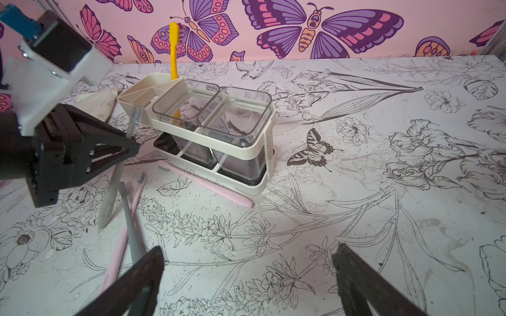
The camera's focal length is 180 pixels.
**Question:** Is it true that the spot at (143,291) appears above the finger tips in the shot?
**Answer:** no

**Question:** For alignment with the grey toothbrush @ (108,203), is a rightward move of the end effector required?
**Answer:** no

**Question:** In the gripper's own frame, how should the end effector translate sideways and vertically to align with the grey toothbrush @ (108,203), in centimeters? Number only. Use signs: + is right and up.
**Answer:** (-20.9, -8.9)

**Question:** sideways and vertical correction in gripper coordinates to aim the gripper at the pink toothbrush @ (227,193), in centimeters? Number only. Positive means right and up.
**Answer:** (-3.3, -7.7)

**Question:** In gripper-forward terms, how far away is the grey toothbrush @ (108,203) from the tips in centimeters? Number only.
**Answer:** 14.1

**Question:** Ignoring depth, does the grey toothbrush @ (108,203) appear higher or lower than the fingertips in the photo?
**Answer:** higher

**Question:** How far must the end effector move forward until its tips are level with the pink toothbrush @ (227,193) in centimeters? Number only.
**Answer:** 14.9

